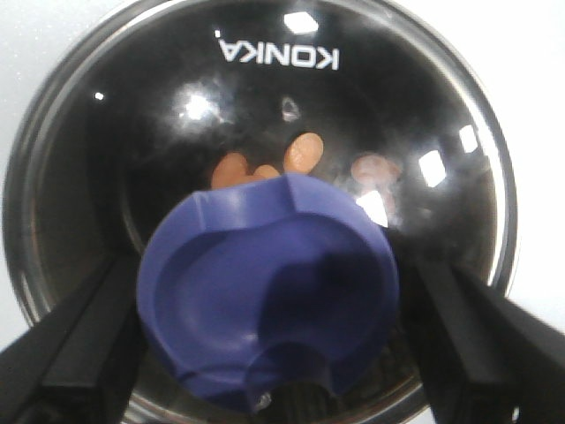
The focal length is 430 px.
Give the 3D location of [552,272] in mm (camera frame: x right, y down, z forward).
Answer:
(155, 46, 252)

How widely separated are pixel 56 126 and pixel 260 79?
0.074 meters

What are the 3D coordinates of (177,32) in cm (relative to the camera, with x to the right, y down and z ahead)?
(-3.5, -5.3, 14.3)

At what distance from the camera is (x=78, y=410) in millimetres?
71

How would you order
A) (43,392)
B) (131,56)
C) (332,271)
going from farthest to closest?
(131,56), (332,271), (43,392)

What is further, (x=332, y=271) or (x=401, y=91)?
(x=401, y=91)

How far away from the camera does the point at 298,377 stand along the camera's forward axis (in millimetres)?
92

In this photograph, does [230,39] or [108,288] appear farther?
[230,39]

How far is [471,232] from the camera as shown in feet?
0.506

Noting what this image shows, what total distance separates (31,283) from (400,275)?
12.5cm

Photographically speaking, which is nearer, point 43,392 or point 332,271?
point 43,392

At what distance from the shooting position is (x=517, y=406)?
0.074 metres

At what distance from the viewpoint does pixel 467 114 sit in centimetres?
15.5

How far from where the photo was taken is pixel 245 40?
0.500 ft

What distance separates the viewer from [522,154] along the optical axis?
0.786ft

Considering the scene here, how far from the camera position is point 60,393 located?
7.0 centimetres

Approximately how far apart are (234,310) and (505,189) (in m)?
0.110

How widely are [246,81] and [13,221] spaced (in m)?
0.094

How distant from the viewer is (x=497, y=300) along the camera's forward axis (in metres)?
0.087

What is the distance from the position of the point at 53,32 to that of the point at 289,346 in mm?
209

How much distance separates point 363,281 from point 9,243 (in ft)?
0.397

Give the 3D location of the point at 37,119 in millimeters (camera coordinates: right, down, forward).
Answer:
(-80, -24, 141)

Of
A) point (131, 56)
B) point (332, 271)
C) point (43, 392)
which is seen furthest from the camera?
point (131, 56)
